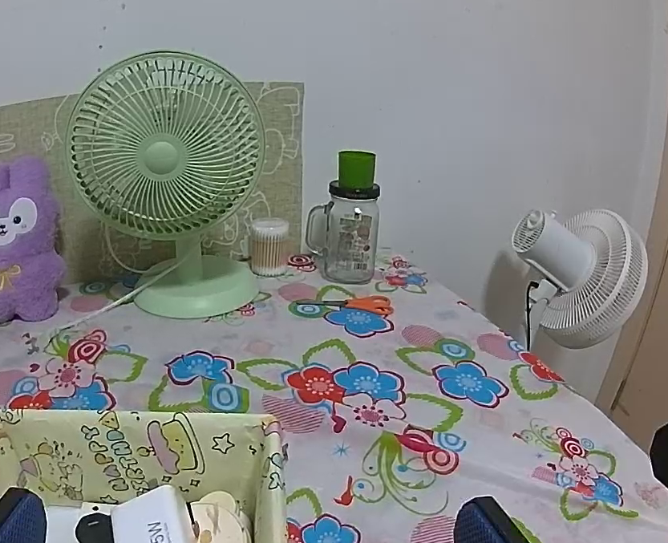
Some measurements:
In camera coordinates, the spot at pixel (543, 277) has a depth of 899 mm.
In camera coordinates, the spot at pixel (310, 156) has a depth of 775 mm.
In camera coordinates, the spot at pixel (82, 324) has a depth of 556 mm.
